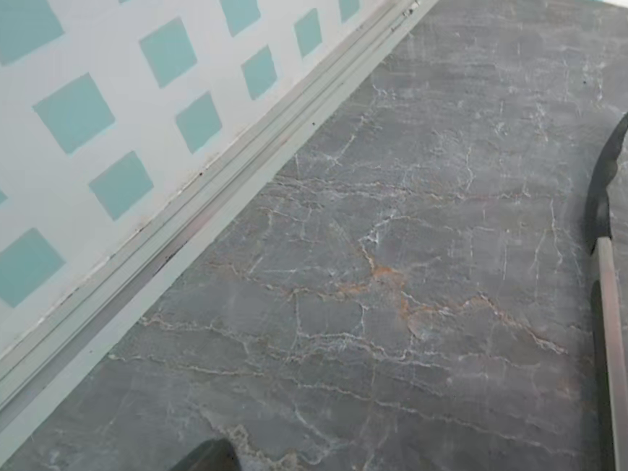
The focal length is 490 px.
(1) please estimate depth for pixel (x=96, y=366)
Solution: I'd estimate 0.24 m.
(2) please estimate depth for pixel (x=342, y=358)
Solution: I'd estimate 0.22 m.
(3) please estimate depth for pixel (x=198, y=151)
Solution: I'd estimate 0.37 m.
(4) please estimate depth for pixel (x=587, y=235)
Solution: I'd estimate 0.22 m.
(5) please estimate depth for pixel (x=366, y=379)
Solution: I'd estimate 0.21 m.
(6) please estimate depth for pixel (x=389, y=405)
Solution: I'd estimate 0.20 m.
